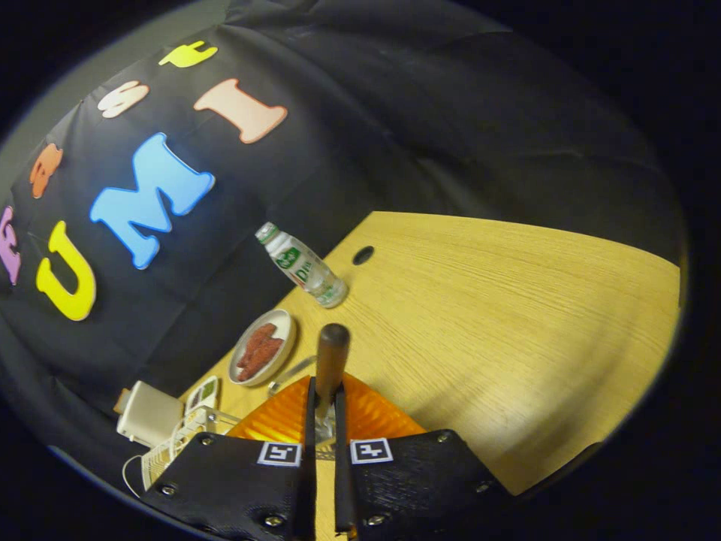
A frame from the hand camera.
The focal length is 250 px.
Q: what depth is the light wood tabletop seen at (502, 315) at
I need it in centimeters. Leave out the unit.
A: 22.4
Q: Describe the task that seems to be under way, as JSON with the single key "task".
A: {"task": "using a gripper to hold a dark-handled utensil over a table with food"}
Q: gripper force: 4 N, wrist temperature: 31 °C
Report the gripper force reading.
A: 4 N
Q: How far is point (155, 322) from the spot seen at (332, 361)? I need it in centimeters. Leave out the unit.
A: 75.4
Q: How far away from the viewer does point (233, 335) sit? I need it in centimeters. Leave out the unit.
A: 64.7
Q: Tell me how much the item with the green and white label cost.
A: Can't tell from the photo.
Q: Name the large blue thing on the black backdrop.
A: It is a letter M.
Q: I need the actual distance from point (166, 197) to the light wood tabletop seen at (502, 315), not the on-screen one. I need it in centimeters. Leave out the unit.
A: 78.3
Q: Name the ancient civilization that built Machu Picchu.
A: Machu Picchu was built by the Inca.
